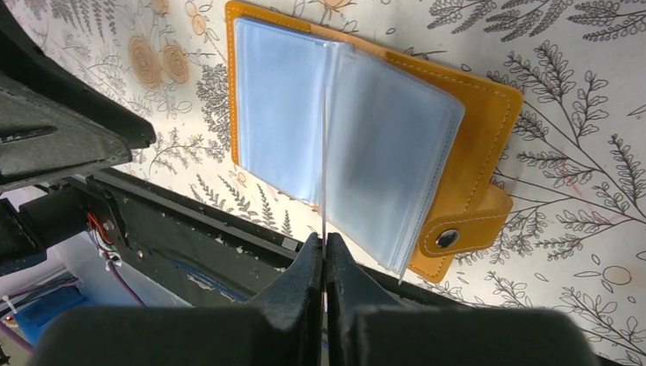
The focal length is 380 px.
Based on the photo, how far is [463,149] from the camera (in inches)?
5.97

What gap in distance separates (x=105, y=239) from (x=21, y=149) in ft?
1.163

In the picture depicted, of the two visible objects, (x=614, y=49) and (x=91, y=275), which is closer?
(x=614, y=49)

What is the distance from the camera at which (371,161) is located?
0.568 feet

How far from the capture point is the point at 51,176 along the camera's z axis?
19.5 cm

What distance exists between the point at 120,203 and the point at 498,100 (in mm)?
426

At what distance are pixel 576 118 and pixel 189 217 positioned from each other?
1.025 feet

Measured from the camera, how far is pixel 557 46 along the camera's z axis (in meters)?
0.129

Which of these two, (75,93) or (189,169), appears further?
(189,169)

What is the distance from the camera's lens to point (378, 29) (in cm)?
16.6

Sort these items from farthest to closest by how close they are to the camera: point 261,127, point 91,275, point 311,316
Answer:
point 91,275 → point 261,127 → point 311,316

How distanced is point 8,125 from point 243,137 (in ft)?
0.383

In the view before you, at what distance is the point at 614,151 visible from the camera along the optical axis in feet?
0.428

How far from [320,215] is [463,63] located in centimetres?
12.4

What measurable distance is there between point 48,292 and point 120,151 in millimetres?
762

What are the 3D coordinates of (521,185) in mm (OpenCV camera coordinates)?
(83, 1, 155)

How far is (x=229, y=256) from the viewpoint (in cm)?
33.1

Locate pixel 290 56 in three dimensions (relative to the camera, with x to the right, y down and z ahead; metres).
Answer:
(-0.016, -0.062, 0.189)

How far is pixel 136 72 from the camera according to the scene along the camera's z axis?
300 millimetres

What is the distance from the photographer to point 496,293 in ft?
0.599

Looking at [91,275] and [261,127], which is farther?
[91,275]

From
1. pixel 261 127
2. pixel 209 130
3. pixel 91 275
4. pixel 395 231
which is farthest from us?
pixel 91 275

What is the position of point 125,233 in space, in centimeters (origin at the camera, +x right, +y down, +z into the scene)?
(-24.3, 6.2, 46.2)
